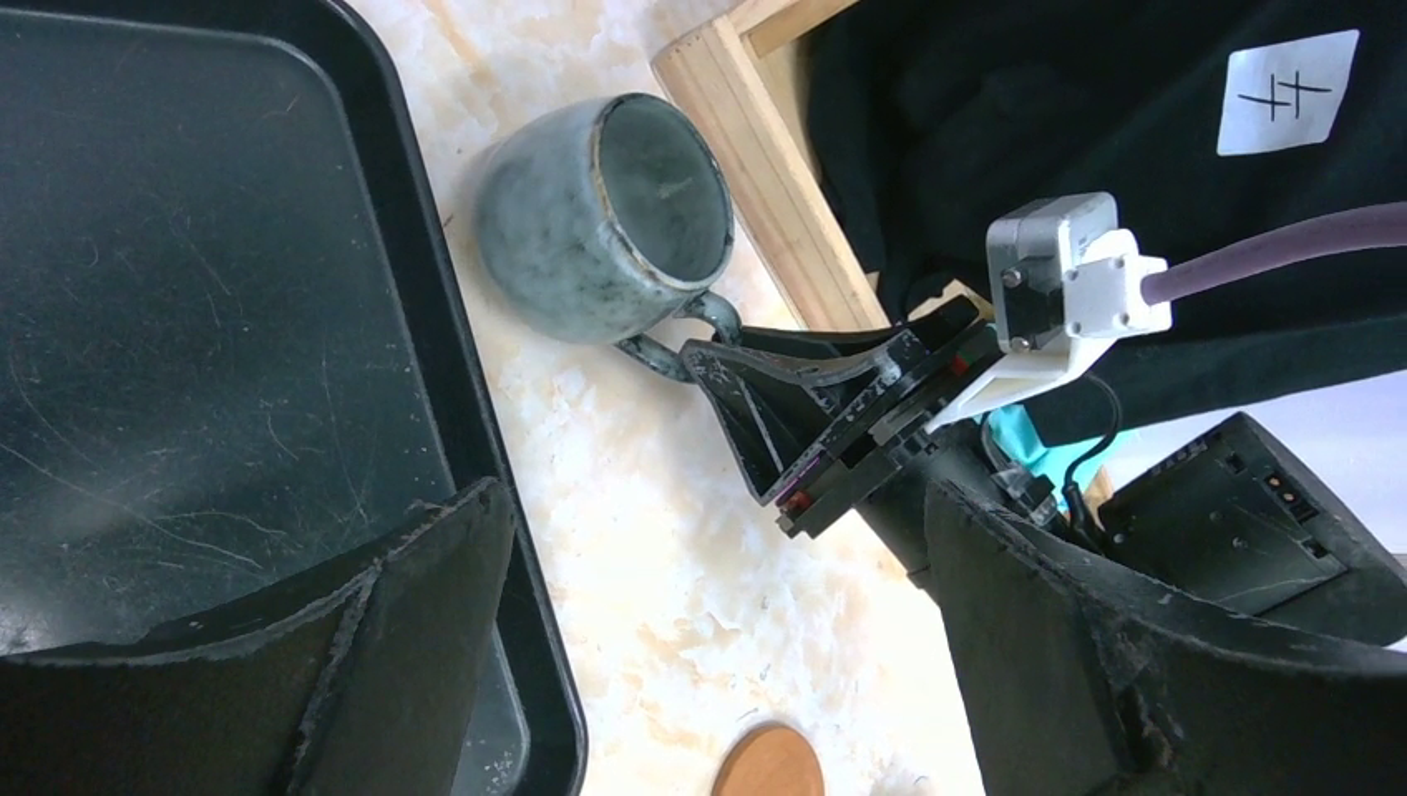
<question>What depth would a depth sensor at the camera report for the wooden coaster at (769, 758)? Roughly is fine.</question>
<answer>16 inches</answer>
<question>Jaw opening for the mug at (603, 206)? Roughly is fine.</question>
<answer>4 inches</answer>
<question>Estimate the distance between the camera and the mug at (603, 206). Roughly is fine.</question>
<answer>10 inches</answer>
